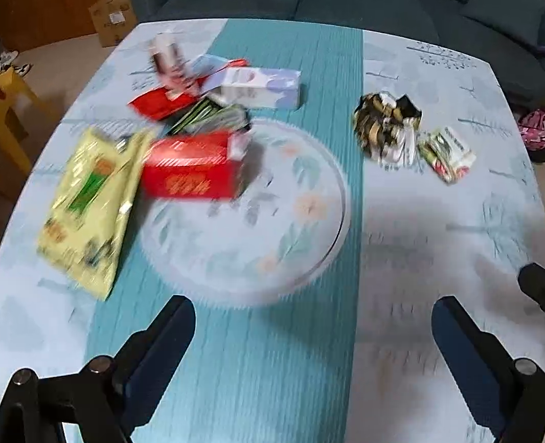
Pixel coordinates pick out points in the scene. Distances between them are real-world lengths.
**Question:** From pixel [307, 284], how far is pixel [214, 411]? Round it.
**Answer:** 5 inches

**Question:** quick q: pixel [121, 250] under 4 inches from the cam? (Y/N)
**Answer:** N

**Question:** Compute the norm of the vector from pixel [95, 342] to pixel [404, 70]. Round it.
**Answer:** 20 inches

**Question:** Quick sanity check: pixel [95, 342] more than 20 inches out from the camera? (Y/N)
**Answer:** N

